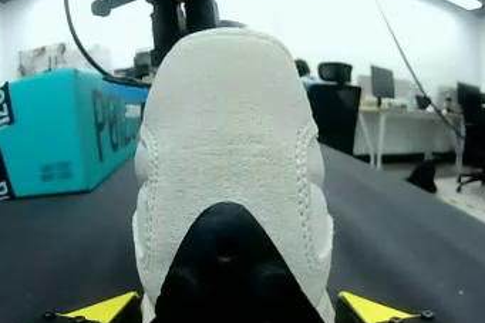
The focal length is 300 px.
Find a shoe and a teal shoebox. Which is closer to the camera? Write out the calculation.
Shoe: at (228, 128), depth ~ 7.4 cm
Teal shoebox: at (50, 133), depth ~ 31.7 cm
Compare the depths: 7.4 < 31.7
Closer to the camera: shoe
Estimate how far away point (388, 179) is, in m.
0.358
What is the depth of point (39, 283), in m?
0.159
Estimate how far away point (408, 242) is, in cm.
19.7
